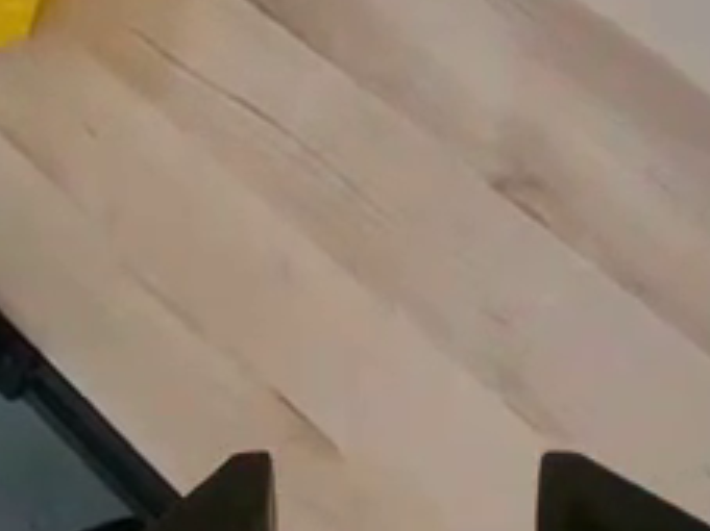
(1) quick q: the point at (364, 229) farther from cam than the point at (70, 67)?
Solution: No.
(2) quick q: the point at (261, 89) farther from cam than the point at (570, 157)?
Solution: Yes.
(3) quick q: the point at (123, 351) farther from cam than the point at (630, 363)?
Solution: Yes.
(4) The point at (514, 170) is how far from the camera, in centimeters? Reply in plain English.
Solution: The camera sees the point at (514, 170) at a depth of 27.4 cm.
(5) Determine the distance from the point at (514, 170) to the point at (70, 67). (Unit: centimeters) Reply in plain English.
Solution: Measured point to point, the point at (514, 170) and the point at (70, 67) are 16.0 cm apart.
